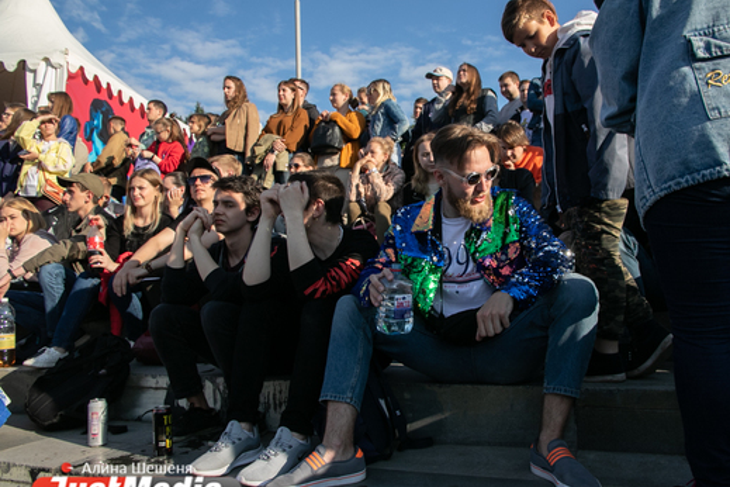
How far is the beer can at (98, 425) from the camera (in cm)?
303.1
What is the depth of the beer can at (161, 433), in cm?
271.7
